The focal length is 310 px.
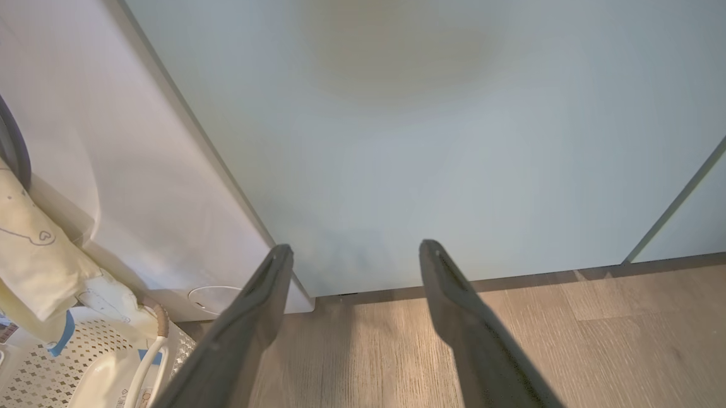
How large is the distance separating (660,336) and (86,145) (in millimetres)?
691

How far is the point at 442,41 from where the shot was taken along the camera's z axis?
0.183 meters

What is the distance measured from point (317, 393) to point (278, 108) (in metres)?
0.394

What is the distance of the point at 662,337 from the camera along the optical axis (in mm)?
406

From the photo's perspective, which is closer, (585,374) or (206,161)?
(206,161)

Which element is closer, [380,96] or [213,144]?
[380,96]

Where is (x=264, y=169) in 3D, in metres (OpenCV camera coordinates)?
(-0.080, -0.028, 0.249)

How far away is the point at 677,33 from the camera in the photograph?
0.184 metres

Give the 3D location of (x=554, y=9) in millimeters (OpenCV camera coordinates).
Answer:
(109, -110, 173)

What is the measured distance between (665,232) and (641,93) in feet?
0.768

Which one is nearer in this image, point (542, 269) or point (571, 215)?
point (571, 215)

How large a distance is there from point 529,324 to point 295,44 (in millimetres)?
476

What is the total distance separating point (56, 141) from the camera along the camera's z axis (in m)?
0.239

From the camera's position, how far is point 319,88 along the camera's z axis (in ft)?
0.661

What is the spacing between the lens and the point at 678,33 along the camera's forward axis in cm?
18.4

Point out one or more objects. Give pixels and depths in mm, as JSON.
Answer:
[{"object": "basket", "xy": [36, 377], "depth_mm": 418}]

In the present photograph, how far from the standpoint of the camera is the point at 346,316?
48.7cm

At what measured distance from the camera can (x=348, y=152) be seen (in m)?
0.242
